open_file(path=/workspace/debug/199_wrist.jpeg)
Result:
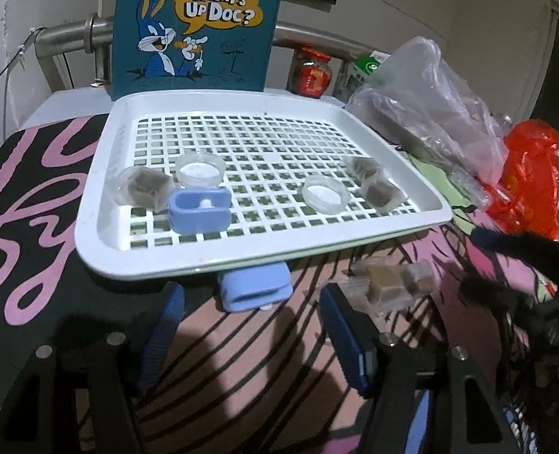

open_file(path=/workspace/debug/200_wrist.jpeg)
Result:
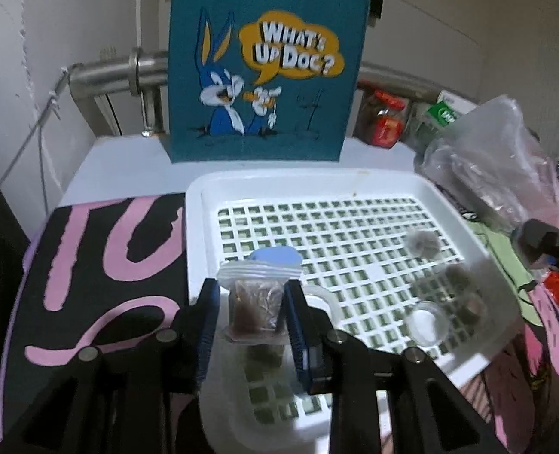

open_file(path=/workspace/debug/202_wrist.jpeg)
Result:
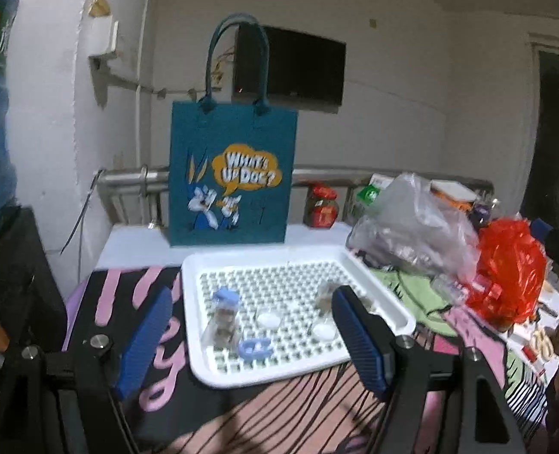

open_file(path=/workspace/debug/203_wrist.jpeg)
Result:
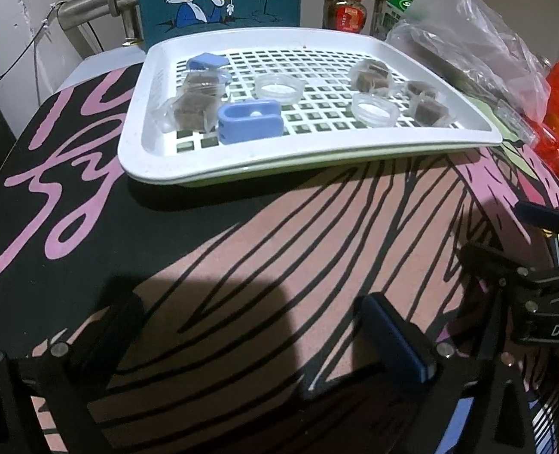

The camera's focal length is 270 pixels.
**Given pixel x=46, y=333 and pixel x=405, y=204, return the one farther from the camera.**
I think pixel x=405, y=204.

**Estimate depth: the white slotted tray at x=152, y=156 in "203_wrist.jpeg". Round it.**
The depth is 11 centimetres.

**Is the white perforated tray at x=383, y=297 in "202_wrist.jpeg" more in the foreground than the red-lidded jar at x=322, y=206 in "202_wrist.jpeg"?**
yes

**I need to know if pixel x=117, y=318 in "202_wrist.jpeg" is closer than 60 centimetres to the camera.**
yes

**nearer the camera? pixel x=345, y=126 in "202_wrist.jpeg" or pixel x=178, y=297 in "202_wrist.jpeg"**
Should be pixel x=178, y=297 in "202_wrist.jpeg".

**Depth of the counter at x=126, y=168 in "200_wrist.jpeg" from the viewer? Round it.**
I'd estimate 31 centimetres.

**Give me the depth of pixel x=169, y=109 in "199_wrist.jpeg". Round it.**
Looks like 28 centimetres.

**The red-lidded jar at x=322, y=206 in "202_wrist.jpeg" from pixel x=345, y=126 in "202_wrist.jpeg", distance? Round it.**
About 141 centimetres, straight-line.

